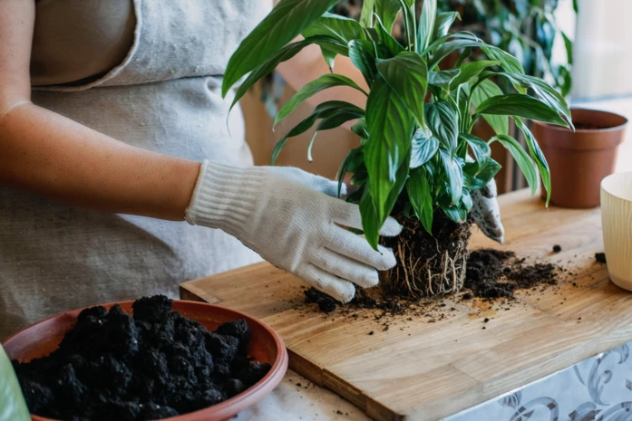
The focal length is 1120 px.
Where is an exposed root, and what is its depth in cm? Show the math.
Position in the image: (427, 259)
Opposite edges: (385, 291), (470, 225)
Span in the image = √((470 − 385)² + (291 − 225)²) = 108 px
True span ≈ 11.3 cm
Distance from the camera = focal length × true span / span in the image = 1120 × 11.3 / 108 = 117.2 cm
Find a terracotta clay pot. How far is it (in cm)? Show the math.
Position in the image: (580, 155)
Opposite edges: (563, 206), (597, 110)
Span in the image = √((597 − 563)² + (206 − 110)²) = 102 px
True span ≈ 13.0 cm
Distance from the camera = focal length × true span / span in the image = 1120 × 13.0 / 102 = 142.7 cm
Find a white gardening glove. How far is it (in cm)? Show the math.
Position in the image: (291, 224)
Opposite edges: (199, 179), (387, 268)
Span in the image = √((387 − 199)² + (268 − 179)²) = 208 px
True span ≈ 21.1 cm
Distance from the camera = focal length × true span / span in the image = 1120 × 21.1 / 208 = 113.6 cm
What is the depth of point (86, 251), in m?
1.29
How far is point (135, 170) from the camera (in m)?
1.15
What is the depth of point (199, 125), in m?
1.36
